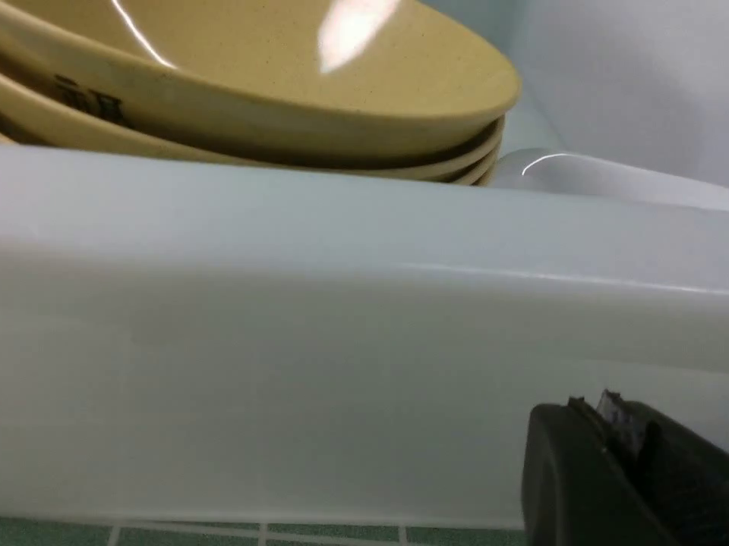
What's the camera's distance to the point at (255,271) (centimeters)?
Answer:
About 11.9 cm.
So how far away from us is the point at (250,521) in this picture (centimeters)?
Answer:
Looks like 22.2 cm.
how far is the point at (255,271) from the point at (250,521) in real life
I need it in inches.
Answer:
It comes to 5.2 in.
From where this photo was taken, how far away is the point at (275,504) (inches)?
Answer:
Somewhere near 8.4 in.
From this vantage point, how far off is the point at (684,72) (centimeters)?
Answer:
It's about 35.8 cm away.
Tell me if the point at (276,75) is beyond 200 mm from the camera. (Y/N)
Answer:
Y
